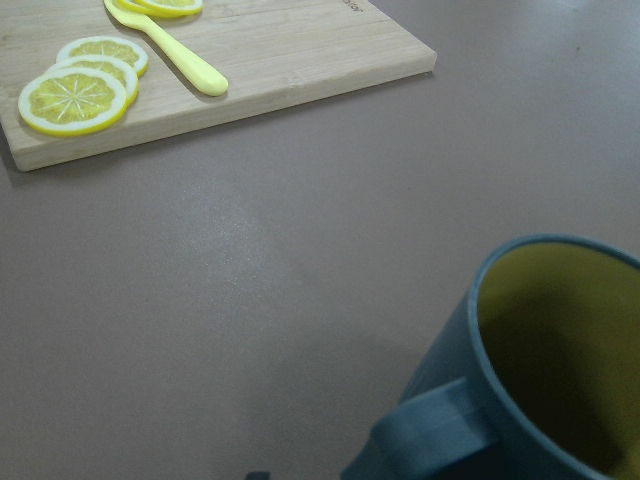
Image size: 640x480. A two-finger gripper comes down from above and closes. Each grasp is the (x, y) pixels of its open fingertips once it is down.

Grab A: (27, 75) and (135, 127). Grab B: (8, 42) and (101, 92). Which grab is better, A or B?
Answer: A

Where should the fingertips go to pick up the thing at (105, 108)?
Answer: [[16, 86], [149, 108]]

